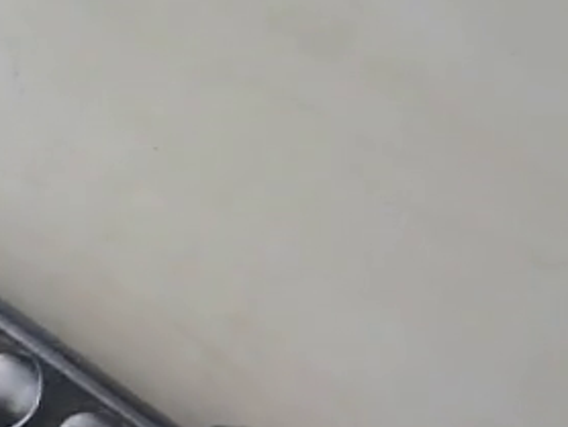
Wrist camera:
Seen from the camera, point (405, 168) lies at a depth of 34 centimetres.
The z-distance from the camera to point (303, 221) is 33 centimetres.
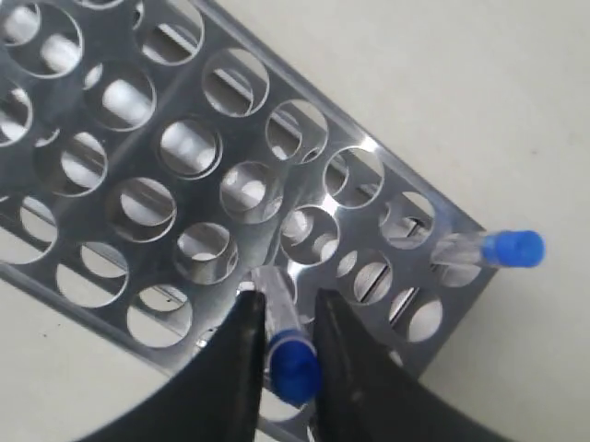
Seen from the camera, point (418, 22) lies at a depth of 25 centimetres.
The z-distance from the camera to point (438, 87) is 25 centimetres.
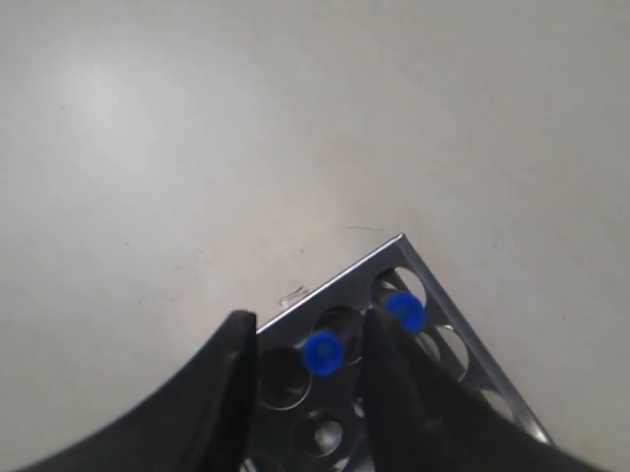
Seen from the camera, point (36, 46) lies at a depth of 31 centimetres.
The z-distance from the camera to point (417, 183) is 29 centimetres.
